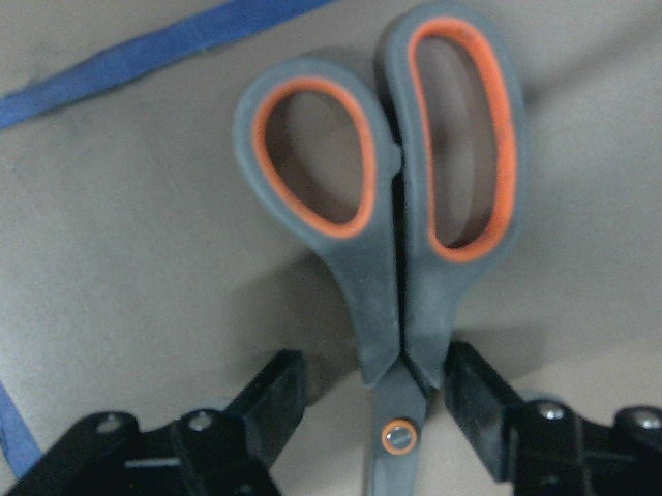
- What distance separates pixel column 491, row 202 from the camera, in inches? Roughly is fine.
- 5 inches.
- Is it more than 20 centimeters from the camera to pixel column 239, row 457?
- No.
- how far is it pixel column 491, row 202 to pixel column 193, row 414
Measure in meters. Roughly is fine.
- 0.10 meters.
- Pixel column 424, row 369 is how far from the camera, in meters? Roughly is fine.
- 0.14 meters.
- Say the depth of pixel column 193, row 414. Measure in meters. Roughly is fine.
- 0.10 meters.
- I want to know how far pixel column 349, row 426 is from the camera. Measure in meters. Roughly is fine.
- 0.14 meters.
